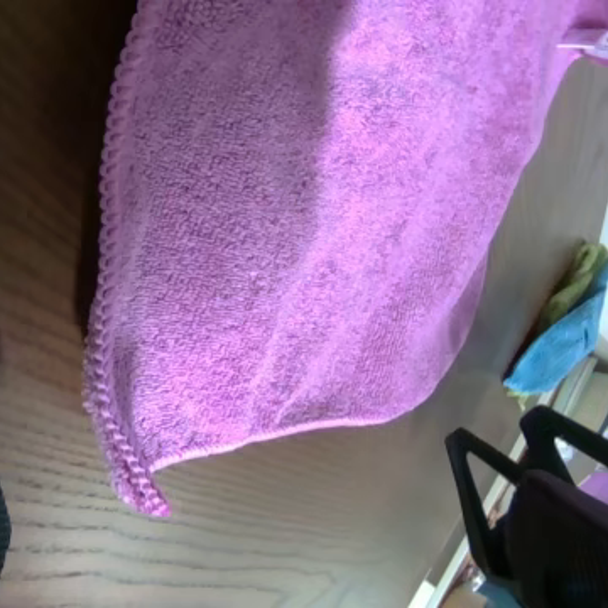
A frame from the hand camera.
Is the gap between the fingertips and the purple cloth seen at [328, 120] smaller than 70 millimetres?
No
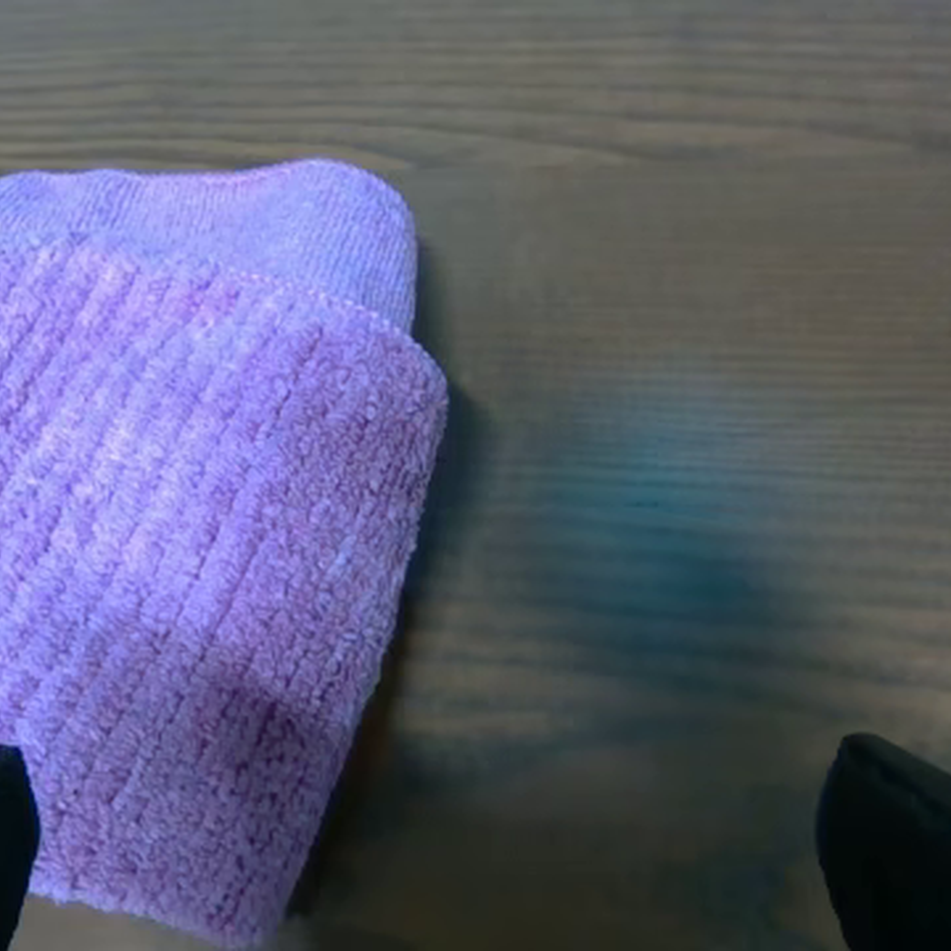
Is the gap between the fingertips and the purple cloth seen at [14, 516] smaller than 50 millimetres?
No
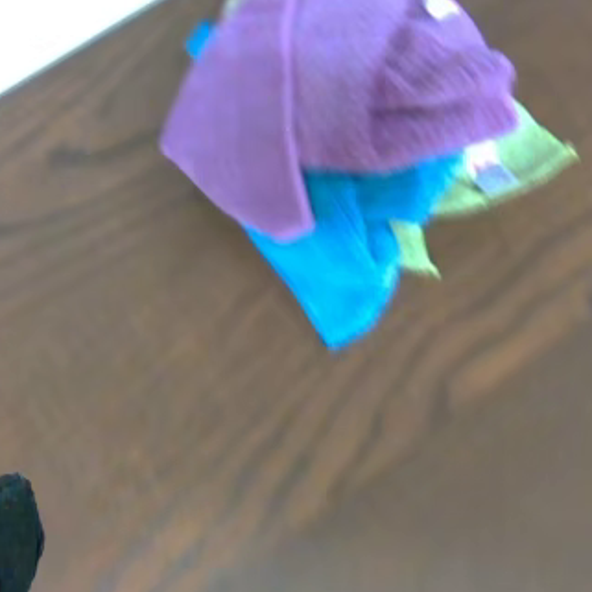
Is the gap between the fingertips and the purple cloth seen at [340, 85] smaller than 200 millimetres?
No
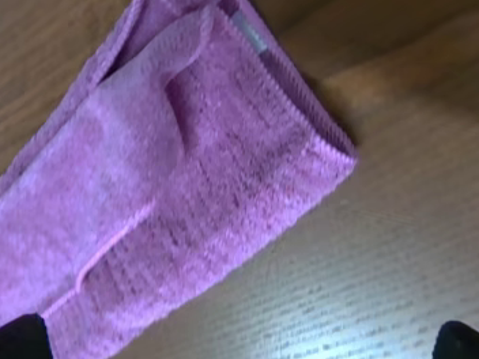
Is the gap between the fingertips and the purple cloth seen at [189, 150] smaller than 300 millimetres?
Yes
